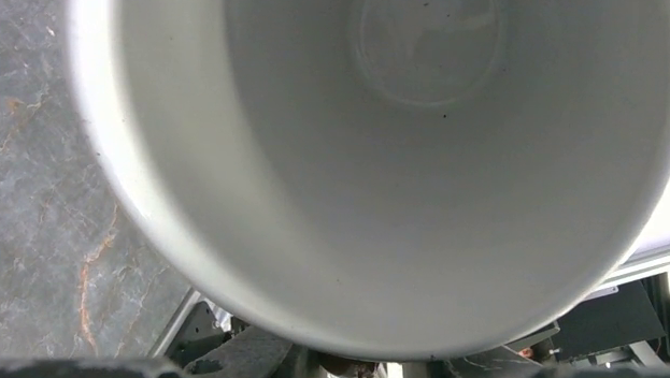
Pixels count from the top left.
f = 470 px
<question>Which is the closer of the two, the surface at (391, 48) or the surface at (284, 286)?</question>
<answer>The surface at (284, 286).</answer>
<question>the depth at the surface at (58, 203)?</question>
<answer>44.5cm or so.</answer>
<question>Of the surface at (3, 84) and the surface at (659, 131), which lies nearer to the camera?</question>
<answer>Should be the surface at (659, 131).</answer>
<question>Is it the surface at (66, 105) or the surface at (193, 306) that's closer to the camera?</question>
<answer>It's the surface at (66, 105).</answer>
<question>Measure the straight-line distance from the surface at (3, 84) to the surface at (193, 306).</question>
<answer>Roughly 30.9cm in a straight line.</answer>
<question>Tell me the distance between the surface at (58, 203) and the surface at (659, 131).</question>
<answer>I get 48.3cm.</answer>
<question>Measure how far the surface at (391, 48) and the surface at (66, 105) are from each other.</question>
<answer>My estimate is 47.2cm.</answer>
